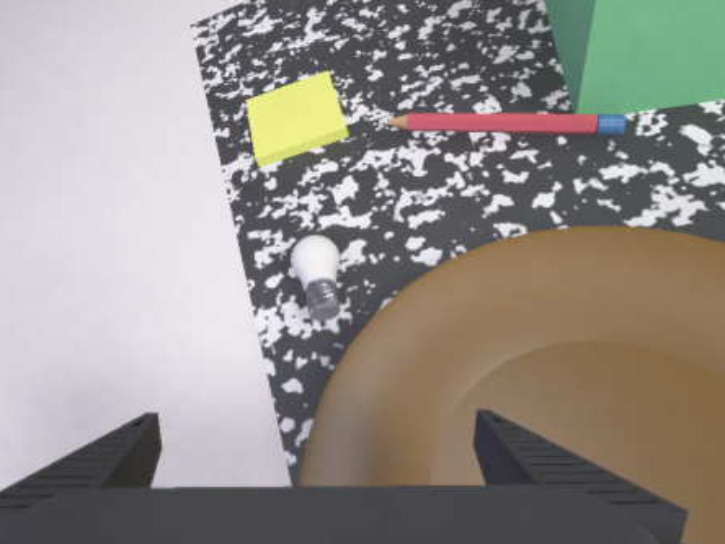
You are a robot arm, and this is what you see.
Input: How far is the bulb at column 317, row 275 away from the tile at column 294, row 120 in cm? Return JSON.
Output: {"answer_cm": 11.7}
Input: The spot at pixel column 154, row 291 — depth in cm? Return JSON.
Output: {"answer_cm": 26.6}
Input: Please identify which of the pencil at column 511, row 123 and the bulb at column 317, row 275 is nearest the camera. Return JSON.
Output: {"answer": "bulb"}
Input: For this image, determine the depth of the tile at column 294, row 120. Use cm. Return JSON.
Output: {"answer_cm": 30.0}
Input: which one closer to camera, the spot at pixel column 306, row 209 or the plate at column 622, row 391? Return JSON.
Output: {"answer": "plate at column 622, row 391"}
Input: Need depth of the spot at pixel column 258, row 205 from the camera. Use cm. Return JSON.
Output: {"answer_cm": 28.1}
